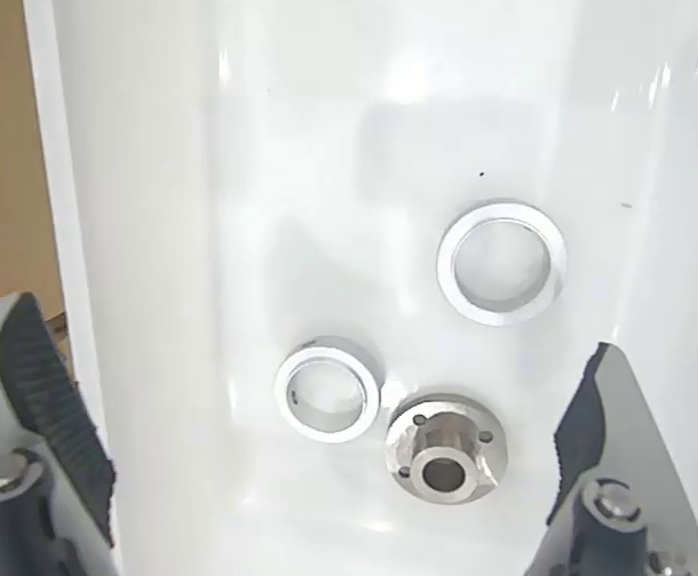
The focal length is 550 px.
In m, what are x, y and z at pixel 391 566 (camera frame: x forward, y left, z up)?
(0.286, -0.023, -0.149)

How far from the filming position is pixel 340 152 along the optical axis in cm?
22.8

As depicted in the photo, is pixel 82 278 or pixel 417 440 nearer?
pixel 82 278

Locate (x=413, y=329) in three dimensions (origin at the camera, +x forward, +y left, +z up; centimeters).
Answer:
(24.5, -2.9, -1.9)

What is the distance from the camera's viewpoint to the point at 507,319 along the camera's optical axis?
0.741ft

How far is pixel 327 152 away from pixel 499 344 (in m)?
0.110

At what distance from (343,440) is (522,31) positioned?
0.183 m

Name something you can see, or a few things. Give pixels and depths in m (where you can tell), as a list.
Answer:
- clear plastic tray [131,167]
- flanged hub [445,463]: 0.237 m

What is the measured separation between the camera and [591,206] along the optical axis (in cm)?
21.8

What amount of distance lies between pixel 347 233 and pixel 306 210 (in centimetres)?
2.0

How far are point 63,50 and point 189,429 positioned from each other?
19.5 centimetres

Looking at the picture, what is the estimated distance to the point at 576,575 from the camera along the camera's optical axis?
0.074m

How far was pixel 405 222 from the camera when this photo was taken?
232 millimetres

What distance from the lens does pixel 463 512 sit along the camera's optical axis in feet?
0.880

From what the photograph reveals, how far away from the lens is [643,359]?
0.759 ft

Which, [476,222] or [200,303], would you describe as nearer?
[476,222]

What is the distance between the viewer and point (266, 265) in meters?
0.247

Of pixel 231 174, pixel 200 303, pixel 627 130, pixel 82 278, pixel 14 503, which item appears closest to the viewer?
pixel 14 503
